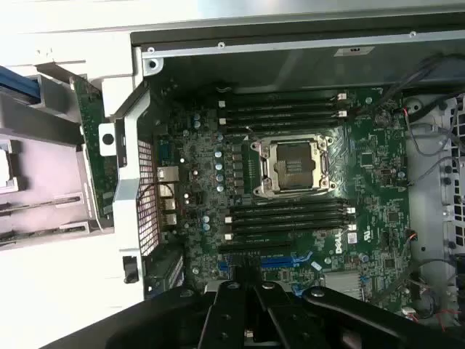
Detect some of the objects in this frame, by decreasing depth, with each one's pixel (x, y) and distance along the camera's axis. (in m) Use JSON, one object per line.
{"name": "black cable", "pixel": [415, 116], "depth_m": 0.366}
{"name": "black cable", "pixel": [434, 300], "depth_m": 0.357}
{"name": "green motherboard", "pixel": [349, 236], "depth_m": 0.355}
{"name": "green circuit board", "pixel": [219, 172], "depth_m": 0.351}
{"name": "black cable", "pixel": [415, 265], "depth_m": 0.350}
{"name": "black cable", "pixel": [461, 145], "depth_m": 0.342}
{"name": "green circuit board", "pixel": [104, 170], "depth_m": 0.311}
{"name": "black cable", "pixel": [426, 67], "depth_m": 0.266}

